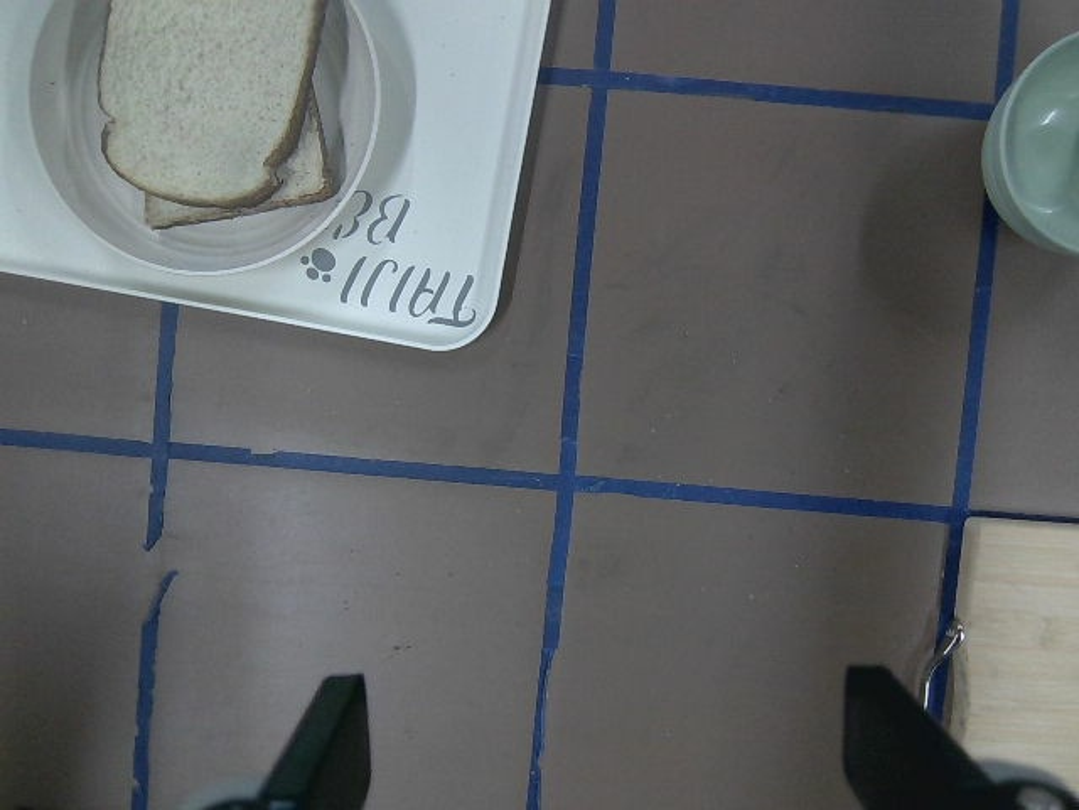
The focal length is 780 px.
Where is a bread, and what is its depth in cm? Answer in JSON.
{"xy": [204, 80], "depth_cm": 42.1}
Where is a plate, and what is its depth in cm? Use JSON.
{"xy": [64, 113], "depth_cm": 46.4}
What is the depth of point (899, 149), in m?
0.46
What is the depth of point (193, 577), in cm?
47.2
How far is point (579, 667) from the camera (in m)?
0.48
